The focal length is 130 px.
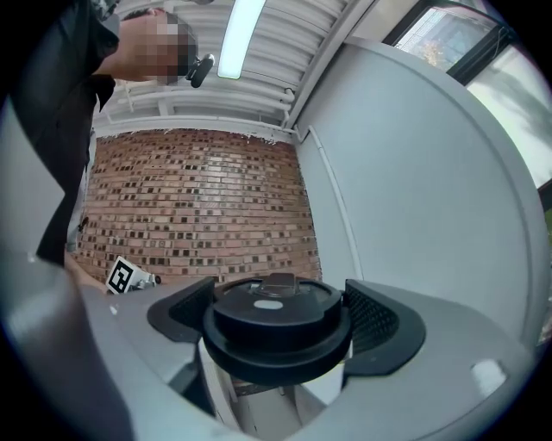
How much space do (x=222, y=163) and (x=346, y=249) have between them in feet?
4.109

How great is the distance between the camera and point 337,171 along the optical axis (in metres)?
0.928

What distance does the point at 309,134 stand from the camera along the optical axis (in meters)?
1.261

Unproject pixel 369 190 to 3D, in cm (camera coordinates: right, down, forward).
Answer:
(53.6, -16.0, 68.8)

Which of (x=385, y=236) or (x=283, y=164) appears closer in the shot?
(x=385, y=236)

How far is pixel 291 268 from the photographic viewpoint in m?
0.998

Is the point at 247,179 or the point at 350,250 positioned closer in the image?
the point at 350,250

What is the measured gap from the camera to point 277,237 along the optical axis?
41.07 inches

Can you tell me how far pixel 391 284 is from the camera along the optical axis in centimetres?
53.1

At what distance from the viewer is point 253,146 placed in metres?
1.297

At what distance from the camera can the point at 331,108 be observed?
912 millimetres

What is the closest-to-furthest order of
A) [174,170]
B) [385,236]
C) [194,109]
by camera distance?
1. [385,236]
2. [174,170]
3. [194,109]

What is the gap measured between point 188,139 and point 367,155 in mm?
1574

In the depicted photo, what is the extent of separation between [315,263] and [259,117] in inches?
74.53

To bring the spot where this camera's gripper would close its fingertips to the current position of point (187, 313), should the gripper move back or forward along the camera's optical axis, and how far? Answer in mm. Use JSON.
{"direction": "back", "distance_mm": 48}

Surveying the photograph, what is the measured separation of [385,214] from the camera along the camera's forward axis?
601 millimetres

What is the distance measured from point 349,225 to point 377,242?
22.0 centimetres

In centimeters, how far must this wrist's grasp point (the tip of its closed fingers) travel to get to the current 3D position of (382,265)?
78.9

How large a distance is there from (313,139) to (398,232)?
1.130m

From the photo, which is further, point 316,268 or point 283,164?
point 283,164

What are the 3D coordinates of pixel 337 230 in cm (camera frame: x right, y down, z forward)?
(43.3, 9.9, 93.6)

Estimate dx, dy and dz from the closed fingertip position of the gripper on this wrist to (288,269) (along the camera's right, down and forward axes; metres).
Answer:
(0.073, 0.355, 0.878)

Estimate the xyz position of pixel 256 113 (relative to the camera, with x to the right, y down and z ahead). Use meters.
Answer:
(-0.318, -1.410, 1.478)

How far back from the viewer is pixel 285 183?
1.273 m

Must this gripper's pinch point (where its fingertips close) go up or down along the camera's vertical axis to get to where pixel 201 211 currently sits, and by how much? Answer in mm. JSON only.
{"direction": "up", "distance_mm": 97}

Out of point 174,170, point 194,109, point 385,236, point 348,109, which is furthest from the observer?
point 194,109

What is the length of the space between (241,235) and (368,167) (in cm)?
97.3
